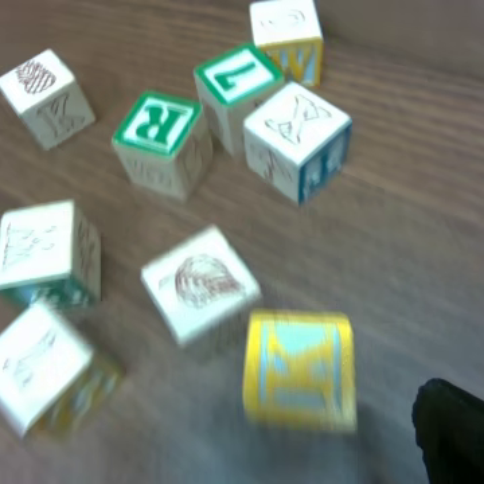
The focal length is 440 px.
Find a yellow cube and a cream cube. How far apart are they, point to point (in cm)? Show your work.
Yellow cube: at (300, 354), depth ≈ 12.0 cm
Cream cube: at (199, 280), depth ≈ 13.8 cm
Offset across the image ≈ 3.4 cm
Depth offset = 13.8 − 12.0 = 1.8 cm
Total distance = √(offset across the image² + depth offset²) = √(3.4² + 1.8²) = 3.8 cm
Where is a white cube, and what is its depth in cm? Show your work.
Position in the image: (41, 88)
Edges: (20, 116), (75, 81)
Size in pixels = √((75 − 20)² + (116 − 81)²) = 65 px
Actual size ≈ 2.9 cm
Distance from the camera = focal length × actual size / size in pixels = 440 × 2.9 / 65 = 19.6 cm
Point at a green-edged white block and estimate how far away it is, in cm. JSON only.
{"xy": [49, 246], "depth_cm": 15.3}
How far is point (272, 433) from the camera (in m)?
0.14
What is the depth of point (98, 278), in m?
0.17
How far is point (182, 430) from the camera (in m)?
0.15
